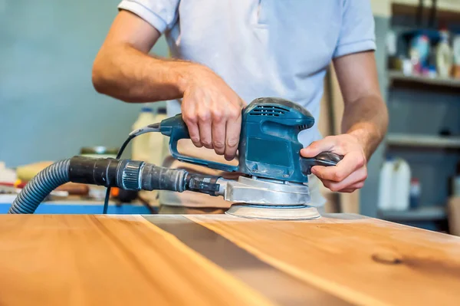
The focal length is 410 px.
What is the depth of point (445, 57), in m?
2.334
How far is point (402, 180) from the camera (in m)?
2.281
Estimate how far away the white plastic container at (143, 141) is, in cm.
150.9
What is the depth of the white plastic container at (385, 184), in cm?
225.2
